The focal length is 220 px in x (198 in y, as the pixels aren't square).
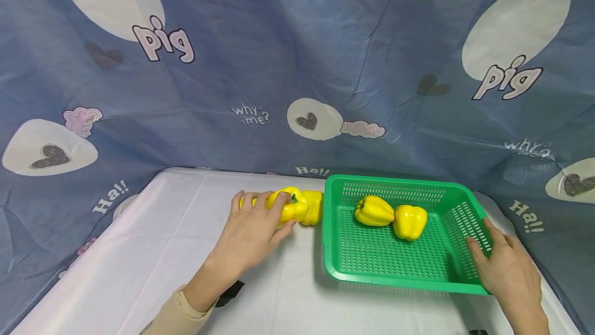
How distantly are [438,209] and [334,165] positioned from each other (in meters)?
0.298

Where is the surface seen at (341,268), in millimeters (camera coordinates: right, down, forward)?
(84, 247, 488)

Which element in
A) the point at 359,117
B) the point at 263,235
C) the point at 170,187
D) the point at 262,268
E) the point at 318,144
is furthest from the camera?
the point at 170,187

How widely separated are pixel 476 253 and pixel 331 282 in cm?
28.4

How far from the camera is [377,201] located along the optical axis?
0.536m

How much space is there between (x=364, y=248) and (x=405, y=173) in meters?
0.253

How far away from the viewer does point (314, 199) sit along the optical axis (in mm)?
544

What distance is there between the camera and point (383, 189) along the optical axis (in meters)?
0.608

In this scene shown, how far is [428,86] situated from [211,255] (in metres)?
0.473

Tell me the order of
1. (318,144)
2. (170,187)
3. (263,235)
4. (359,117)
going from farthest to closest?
(170,187) > (318,144) > (359,117) > (263,235)

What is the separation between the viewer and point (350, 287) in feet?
1.515

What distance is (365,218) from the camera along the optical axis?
540 mm

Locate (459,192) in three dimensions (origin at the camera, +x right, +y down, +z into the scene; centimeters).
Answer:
(37.1, 6.7, 52.8)

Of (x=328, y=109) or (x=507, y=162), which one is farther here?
(x=507, y=162)

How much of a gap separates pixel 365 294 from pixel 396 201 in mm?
257

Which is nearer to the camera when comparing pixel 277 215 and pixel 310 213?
pixel 277 215

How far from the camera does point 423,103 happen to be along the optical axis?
1.454 ft

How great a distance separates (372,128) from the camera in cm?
46.3

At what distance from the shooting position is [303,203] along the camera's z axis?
418mm

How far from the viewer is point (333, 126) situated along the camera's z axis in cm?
48.4

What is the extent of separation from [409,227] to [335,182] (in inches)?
7.86

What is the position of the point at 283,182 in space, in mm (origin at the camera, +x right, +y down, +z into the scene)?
(-62, 53, 689)

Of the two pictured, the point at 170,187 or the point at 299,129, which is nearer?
the point at 299,129
